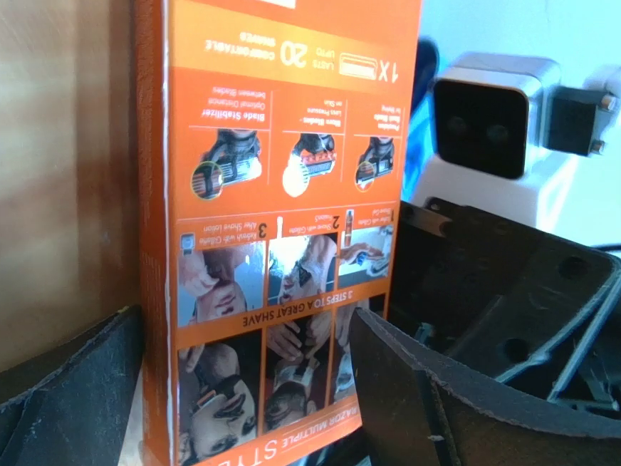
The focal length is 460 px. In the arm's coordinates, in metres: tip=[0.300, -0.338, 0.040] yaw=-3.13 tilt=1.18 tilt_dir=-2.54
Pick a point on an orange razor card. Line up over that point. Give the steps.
Orange razor card: at (265, 246)
Where the gripper would land: (157, 299)
Offset right in the image ≈ -0.001 m
Offset up in the image ≈ 0.025 m
Image right, in the arm's axes = (cos(yaw), sin(yaw)) = (cos(-3.13), sin(-3.13)) = (-1.000, -0.012)
Image up, in the arm's axes = (-sin(yaw), cos(yaw)) = (0.012, -1.000)
Move = offset right · image right + offset up · image up = -0.001 · (-1.000, -0.012) + 0.025 · (0.012, -1.000) = (0.001, -0.025) m
Goal = tip + move = (0.300, -0.338) + (0.001, -0.025) = (0.301, -0.363) m
Distance to move = √(0.001² + (-0.025)²) = 0.025 m
Lined up before the move (within 0.02 m)? 0.025 ≥ 0.02, so no
